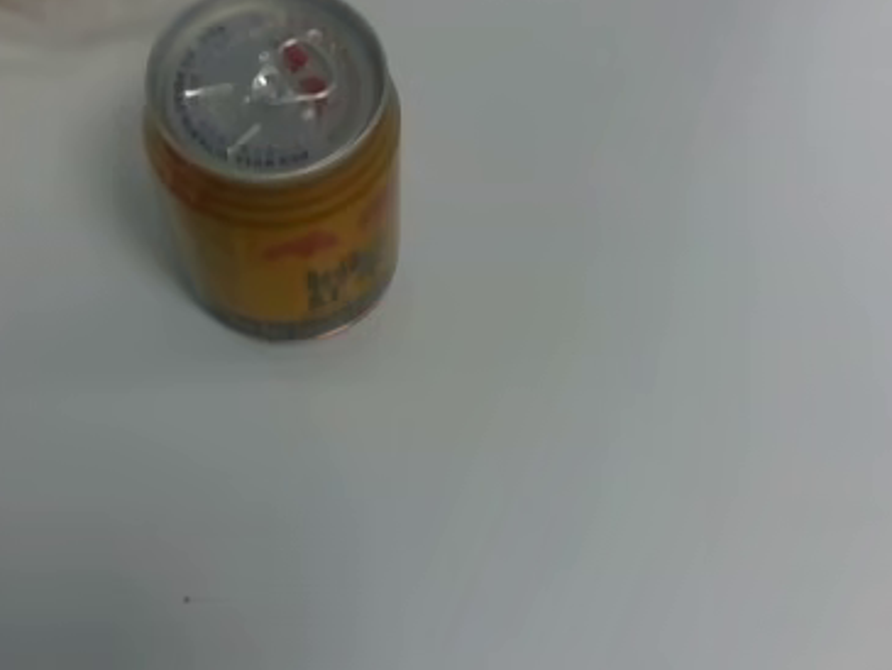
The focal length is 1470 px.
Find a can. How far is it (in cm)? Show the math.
Position in the image: (270, 128)
Opposite edges: (150, 161), (397, 161)
Size in the image = 397 - 150 = 247 px
True size ≈ 6.1 cm
Distance from the camera = focal length * true size / size in the image = 1470 * 6.1 / 247 = 36.3 cm
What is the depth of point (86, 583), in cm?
39.2
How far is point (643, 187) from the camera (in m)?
0.451
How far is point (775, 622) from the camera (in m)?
0.392
